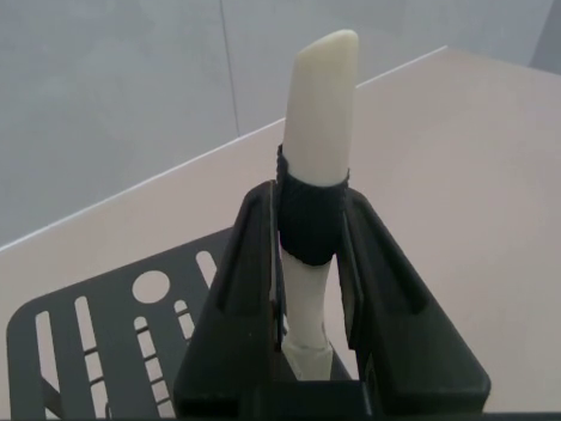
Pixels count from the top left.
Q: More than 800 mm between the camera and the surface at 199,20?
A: no
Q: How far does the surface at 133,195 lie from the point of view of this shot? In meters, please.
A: 0.510
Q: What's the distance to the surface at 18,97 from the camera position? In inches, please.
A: 15.1
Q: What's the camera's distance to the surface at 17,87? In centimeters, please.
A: 38.0
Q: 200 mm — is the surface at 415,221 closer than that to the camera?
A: no
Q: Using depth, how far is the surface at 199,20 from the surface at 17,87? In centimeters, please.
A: 20.9
